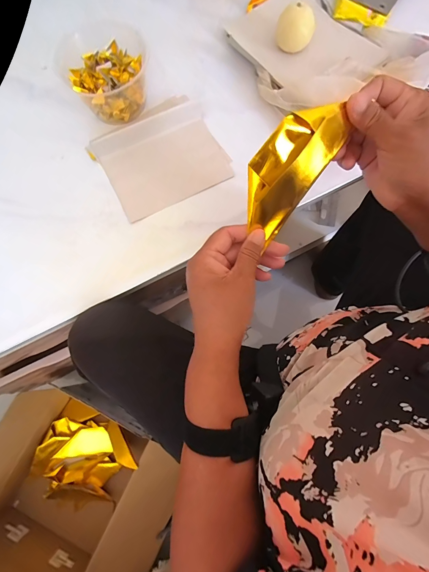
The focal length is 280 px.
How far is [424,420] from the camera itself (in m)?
0.19

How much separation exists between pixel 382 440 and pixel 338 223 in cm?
67.1

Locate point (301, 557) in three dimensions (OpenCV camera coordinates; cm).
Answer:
(5.8, 18.1, 18.9)

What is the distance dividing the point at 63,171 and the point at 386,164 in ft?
1.49

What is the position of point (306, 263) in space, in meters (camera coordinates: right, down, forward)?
(0.269, -0.066, 0.818)

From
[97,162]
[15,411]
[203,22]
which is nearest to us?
[97,162]

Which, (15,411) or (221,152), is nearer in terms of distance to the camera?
(221,152)

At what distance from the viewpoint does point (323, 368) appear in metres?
0.27

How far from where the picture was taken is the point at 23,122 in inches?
19.32

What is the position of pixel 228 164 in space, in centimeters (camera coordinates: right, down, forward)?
(2.2, -19.6, 45.3)

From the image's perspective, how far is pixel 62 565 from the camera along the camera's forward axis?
2.067 feet

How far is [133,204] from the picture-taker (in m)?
0.44

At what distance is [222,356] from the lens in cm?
24.0

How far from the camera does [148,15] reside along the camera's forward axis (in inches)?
20.22

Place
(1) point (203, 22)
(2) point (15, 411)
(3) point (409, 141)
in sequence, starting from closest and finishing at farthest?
(3) point (409, 141)
(1) point (203, 22)
(2) point (15, 411)

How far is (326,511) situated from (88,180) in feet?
1.61

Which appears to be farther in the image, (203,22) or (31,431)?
(31,431)

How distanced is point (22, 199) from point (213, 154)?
0.32 metres

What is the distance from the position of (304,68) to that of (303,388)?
19.91 inches

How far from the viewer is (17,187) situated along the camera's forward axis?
45.8cm

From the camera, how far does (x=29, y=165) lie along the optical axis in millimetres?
470

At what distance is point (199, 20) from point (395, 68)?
1.184 ft

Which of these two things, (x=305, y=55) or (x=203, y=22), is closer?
(x=305, y=55)
